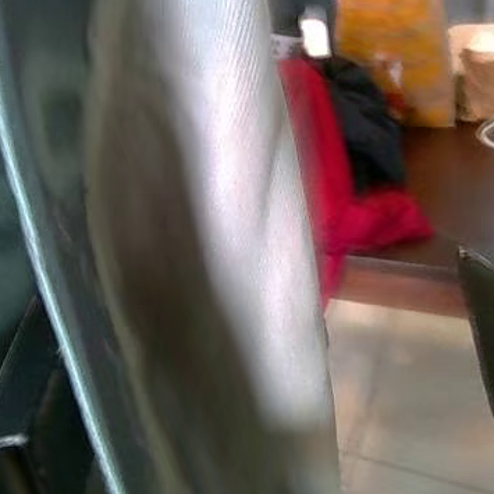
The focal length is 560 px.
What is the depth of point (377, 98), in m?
0.783
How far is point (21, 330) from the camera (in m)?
0.073
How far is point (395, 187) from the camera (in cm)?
72.1
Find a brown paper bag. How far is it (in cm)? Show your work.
Position in the image: (391, 16)
Endpoints: (336, 45), (445, 32)
Size in the image = √((445 − 336)² + (45 − 32)²) = 110 px
True size ≈ 16.2 cm
Distance = focal length × true size ÷ size in the image = 560 × 16.2 ÷ 110 = 82.5 cm
